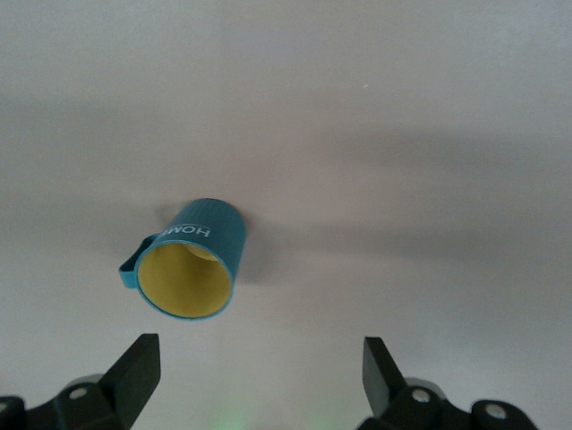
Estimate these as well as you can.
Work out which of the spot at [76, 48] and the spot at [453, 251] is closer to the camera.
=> The spot at [76, 48]
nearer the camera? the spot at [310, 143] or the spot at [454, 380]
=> The spot at [310, 143]
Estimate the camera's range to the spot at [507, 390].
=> 0.461 m
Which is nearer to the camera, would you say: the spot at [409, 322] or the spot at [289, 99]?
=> The spot at [289, 99]
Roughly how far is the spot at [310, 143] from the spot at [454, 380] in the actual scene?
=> 0.375 m
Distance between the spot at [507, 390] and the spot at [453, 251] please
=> 0.246 m
